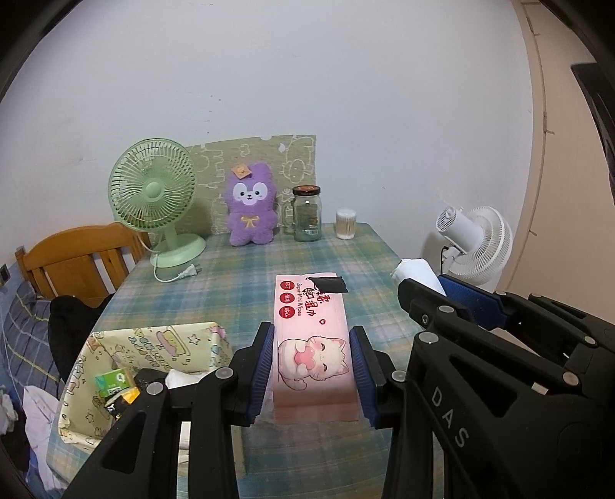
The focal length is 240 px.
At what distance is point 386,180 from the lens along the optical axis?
0.701m

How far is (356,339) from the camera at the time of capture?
10.6 cm

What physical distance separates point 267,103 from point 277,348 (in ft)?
2.127

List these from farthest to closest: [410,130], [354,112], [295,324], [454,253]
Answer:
[454,253]
[410,130]
[354,112]
[295,324]

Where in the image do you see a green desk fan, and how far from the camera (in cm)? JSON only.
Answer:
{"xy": [154, 192], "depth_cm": 40.0}

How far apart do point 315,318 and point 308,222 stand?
1.630 feet

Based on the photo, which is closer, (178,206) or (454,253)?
(178,206)

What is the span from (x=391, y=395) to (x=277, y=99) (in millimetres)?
690

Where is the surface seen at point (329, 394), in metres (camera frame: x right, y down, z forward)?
(0.009, 0.058, 0.099)

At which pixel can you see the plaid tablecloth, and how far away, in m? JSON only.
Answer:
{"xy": [238, 269], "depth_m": 0.522}

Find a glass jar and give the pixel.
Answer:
(306, 215)

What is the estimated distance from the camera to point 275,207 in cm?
68.8

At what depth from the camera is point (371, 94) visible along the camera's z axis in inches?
21.46

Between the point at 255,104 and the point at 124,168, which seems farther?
the point at 255,104

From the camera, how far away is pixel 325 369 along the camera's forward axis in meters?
0.106

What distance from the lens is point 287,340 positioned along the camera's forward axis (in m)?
0.116

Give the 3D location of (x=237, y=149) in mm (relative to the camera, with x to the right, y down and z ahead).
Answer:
(-203, -333, 581)

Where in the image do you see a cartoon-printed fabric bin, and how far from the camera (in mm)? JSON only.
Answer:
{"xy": [154, 338], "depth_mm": 227}

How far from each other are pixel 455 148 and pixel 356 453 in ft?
3.038

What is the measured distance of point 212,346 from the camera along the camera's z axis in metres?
0.212

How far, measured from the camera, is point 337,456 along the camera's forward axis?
195 millimetres

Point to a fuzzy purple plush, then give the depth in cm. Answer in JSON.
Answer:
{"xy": [252, 209], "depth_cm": 58.1}
